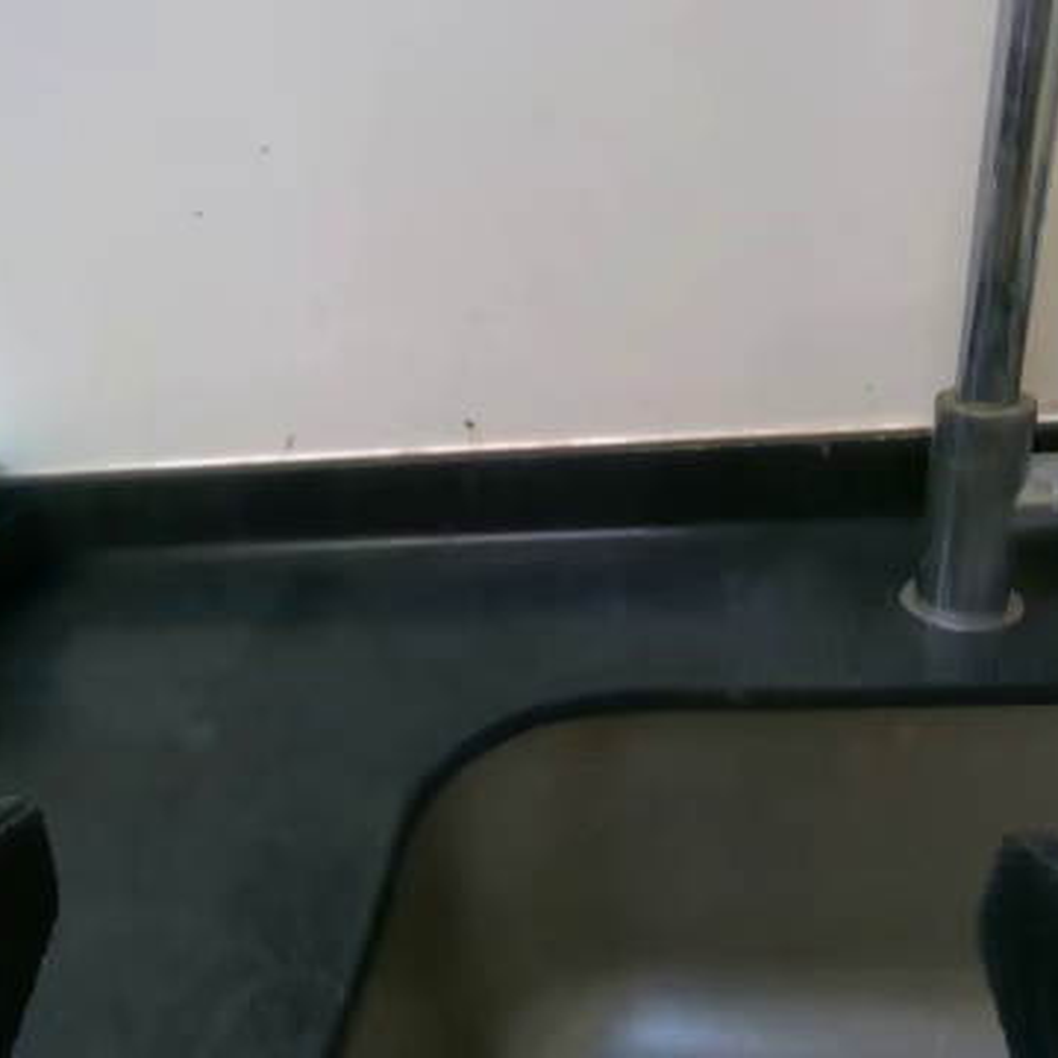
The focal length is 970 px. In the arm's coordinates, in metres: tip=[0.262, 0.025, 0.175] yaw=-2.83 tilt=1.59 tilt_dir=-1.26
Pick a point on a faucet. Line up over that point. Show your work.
Faucet: pixel (997, 495)
Where the gripper would land: below the picture
Offset right in the picture ≈ 0.164 m
Offset up in the picture ≈ 0.265 m
Picture right, in the arm's axes = (cos(yaw), sin(yaw)) = (cos(-2.83), sin(-2.83)) = (-0.952, -0.307)
Picture up, in the arm's axes = (-sin(yaw), cos(yaw)) = (0.307, -0.952)
Move = offset right × picture right + offset up × picture up = 0.164 × (-0.952, -0.307) + 0.265 × (0.307, -0.952) = (-0.075, -0.303) m
New position = tip + move = (0.262, 0.025) + (-0.075, -0.303) = (0.187, -0.278) m
Distance to move = √((-0.075)² + (-0.303)²) = 0.312 m
Lined up to begin with (within 0.02 m)? 0.312 ≥ 0.02, so no
